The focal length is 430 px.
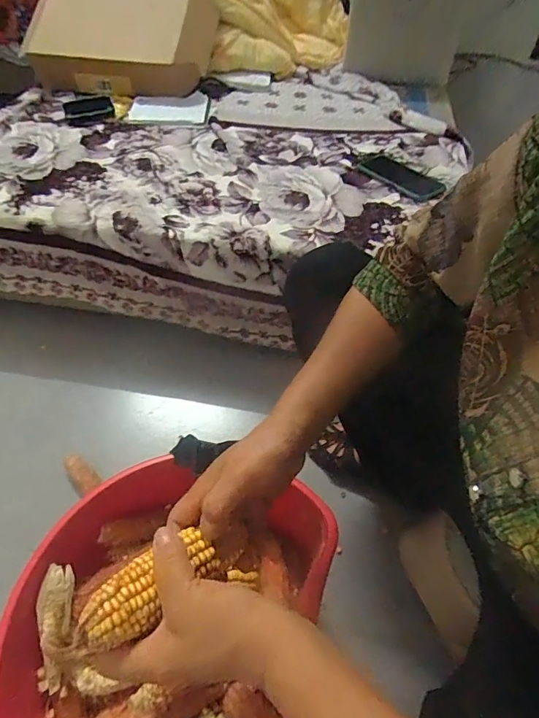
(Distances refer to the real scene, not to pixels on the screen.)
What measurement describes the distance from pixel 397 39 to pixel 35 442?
49.19 inches

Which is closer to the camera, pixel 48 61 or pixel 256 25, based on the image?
pixel 48 61

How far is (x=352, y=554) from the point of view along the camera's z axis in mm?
640

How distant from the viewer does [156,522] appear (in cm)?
51.9

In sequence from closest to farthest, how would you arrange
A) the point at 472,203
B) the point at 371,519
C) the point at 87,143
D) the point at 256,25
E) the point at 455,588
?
the point at 472,203 < the point at 455,588 < the point at 371,519 < the point at 87,143 < the point at 256,25

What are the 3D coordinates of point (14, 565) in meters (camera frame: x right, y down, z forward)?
(-0.384, 0.312, 0.649)

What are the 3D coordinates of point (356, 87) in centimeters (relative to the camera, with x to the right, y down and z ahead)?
(22.5, -69.9, 110.9)

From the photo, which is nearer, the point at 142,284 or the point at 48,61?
the point at 142,284

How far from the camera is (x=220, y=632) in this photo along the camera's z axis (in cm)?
25.0

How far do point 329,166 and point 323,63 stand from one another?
56.5cm

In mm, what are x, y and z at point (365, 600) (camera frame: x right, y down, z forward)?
(134, 339, 602)

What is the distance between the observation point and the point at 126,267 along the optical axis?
2.445 feet

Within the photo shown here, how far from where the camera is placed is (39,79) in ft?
3.182

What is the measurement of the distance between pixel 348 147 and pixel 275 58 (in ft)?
1.494

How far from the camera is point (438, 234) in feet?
1.141

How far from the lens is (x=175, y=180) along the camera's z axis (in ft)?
2.671

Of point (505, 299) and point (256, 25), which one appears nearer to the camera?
point (505, 299)

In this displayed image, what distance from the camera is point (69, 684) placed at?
41.5cm

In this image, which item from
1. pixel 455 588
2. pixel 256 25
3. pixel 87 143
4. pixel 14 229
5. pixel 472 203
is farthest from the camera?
pixel 256 25

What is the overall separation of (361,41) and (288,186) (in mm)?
611

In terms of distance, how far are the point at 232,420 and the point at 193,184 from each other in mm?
450

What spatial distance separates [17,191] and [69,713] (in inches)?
31.21

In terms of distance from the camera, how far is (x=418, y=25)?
3.482ft
